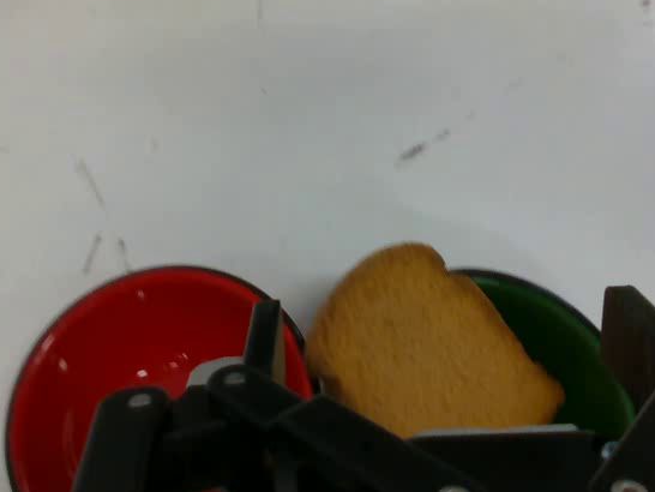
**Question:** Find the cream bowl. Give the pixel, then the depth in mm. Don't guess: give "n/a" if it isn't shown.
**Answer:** n/a

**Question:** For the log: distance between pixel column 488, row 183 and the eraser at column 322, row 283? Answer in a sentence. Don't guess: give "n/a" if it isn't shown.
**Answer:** n/a

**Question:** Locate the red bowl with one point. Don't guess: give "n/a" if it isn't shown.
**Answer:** column 114, row 364

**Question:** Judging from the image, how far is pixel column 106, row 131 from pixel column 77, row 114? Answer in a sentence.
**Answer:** Going straight from pixel column 106, row 131 to pixel column 77, row 114 covers 25 mm.

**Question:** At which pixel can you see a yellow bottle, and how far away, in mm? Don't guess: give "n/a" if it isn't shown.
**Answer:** n/a

